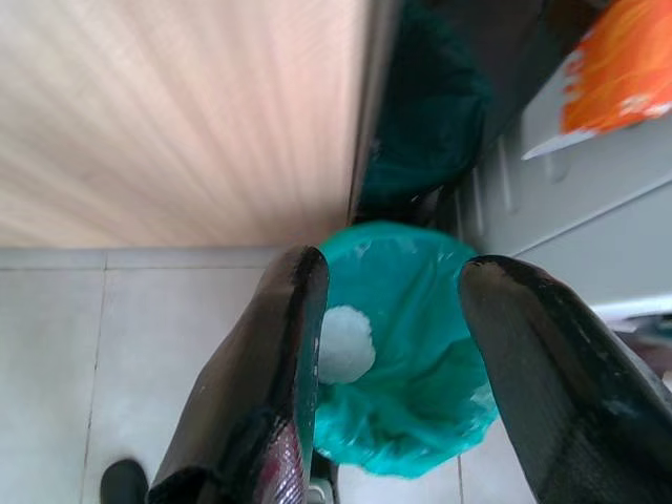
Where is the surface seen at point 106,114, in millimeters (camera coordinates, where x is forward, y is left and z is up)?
(283, 154, 87)

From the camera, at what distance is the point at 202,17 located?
198 mm

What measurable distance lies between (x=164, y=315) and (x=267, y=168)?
42.4 cm

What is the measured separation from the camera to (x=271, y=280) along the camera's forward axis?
79 mm

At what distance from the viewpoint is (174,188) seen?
1.430 feet

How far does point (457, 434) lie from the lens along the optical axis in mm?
432

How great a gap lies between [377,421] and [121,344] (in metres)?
0.46

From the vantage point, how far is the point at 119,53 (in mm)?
222

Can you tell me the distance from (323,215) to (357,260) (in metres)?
0.10

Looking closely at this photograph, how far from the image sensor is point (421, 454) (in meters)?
0.43

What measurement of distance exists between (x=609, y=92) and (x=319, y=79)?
0.15 m

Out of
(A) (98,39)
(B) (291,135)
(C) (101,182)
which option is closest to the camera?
(A) (98,39)

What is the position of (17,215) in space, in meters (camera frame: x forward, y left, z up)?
(0.522, 0.394, 0.035)

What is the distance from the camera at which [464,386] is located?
457 mm

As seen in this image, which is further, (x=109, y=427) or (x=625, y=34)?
(x=109, y=427)

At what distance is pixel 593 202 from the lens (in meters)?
0.27

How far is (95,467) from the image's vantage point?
0.65m

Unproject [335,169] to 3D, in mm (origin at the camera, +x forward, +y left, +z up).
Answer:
(397, 1, 70)

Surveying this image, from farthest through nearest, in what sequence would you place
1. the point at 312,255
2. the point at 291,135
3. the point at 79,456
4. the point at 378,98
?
1. the point at 79,456
2. the point at 291,135
3. the point at 378,98
4. the point at 312,255

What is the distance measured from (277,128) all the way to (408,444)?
1.078 ft

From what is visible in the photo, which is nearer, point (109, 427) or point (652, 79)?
point (652, 79)

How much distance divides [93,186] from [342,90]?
295 millimetres
